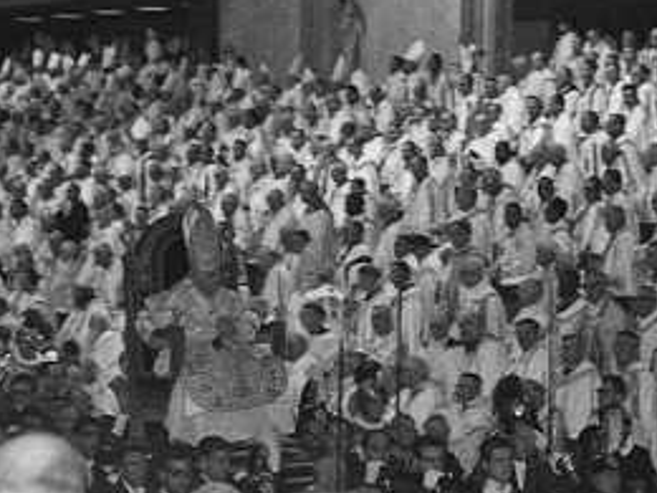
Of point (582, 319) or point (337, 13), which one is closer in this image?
point (582, 319)

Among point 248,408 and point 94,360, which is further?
point 94,360

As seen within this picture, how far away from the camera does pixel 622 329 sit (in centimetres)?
1693

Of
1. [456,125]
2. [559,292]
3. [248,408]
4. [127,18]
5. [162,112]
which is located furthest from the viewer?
[127,18]

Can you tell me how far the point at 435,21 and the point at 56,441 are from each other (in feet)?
71.0

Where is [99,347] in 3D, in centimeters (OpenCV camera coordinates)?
(-164, 72, 1958)

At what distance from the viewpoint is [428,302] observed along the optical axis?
18832mm

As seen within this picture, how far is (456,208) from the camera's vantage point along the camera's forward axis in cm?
2082

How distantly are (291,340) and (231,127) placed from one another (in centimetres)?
841

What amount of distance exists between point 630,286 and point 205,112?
30.9 feet

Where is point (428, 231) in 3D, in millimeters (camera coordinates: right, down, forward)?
(759, -115, 20673)

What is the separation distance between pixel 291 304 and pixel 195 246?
358 centimetres

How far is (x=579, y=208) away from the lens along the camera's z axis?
19788mm

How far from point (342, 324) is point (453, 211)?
115 inches

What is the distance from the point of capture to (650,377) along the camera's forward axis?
1655 cm

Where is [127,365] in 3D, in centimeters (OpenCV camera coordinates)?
(-122, 72, 1662)

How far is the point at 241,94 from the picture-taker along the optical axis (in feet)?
88.7

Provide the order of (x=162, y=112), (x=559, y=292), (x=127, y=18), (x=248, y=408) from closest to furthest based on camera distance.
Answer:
1. (x=248, y=408)
2. (x=559, y=292)
3. (x=162, y=112)
4. (x=127, y=18)

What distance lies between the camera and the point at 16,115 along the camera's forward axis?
99.1 feet

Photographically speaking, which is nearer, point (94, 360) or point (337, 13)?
point (94, 360)

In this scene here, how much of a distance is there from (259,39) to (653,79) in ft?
29.5

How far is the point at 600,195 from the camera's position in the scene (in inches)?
760

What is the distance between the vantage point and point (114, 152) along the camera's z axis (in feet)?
87.2
